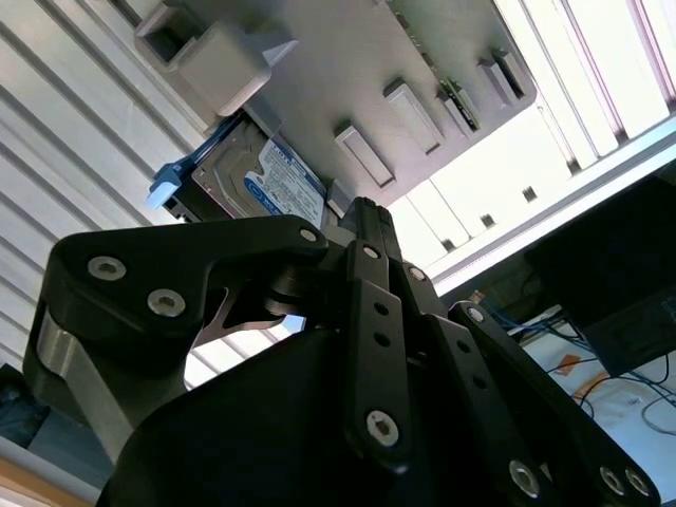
Q: Can you tell how far the disk seen at (265, 183) is from the camera? Tell me briefly.
A: 9.5 in, roughly.
Q: I need the actual distance from the stand seen at (349, 74) to pixel (622, 239), not the on-screen one. Tell me briefly.
A: Roughly 42.9 in.
Q: Camera distance of pixel (167, 59)? Tell me briefly.
A: 10.4 in or so.
